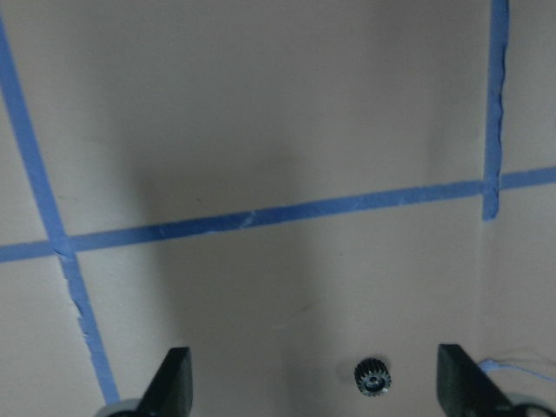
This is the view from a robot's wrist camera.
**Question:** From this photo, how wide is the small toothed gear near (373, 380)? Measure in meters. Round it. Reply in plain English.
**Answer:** That'd be about 0.02 meters.

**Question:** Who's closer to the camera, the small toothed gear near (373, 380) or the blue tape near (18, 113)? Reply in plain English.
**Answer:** The blue tape, I think.

